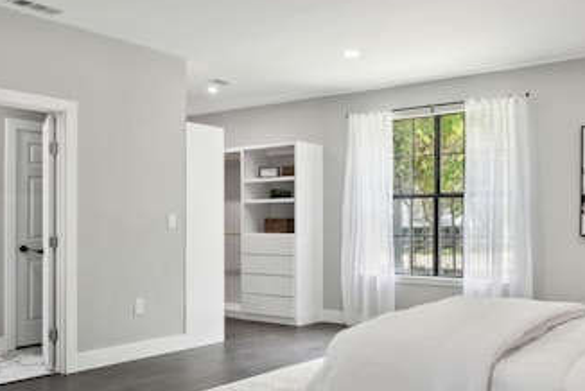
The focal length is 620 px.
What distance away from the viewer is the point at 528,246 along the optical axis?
5.25 m

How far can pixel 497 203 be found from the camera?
18.0 ft

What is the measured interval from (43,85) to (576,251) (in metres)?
4.38

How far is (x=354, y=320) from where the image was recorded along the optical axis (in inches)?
255

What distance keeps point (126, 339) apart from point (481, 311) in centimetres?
333

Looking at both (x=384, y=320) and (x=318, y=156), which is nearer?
(x=384, y=320)

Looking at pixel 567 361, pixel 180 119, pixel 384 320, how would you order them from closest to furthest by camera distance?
pixel 567 361 → pixel 384 320 → pixel 180 119

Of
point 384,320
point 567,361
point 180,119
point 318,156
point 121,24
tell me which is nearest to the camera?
point 567,361

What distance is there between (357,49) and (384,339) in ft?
10.9

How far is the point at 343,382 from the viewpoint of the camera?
227cm

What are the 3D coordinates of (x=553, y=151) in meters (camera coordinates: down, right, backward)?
(-0.38, 2.28, -5.25)

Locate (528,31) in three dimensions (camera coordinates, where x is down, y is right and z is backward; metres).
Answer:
(-1.21, 1.75, -4.52)

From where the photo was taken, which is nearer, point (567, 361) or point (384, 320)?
point (567, 361)

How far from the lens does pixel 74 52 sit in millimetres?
4847

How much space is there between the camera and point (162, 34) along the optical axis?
495 cm

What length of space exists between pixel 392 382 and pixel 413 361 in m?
0.11

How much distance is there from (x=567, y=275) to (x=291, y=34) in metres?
3.05

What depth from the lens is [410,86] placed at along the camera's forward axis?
6.33m

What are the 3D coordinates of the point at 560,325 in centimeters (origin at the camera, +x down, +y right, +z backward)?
(58, 120, -264)

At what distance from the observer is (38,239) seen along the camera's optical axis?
19.0 ft

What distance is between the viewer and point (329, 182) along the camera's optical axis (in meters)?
6.96

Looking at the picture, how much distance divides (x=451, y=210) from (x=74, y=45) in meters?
3.61

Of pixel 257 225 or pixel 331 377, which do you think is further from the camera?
pixel 257 225
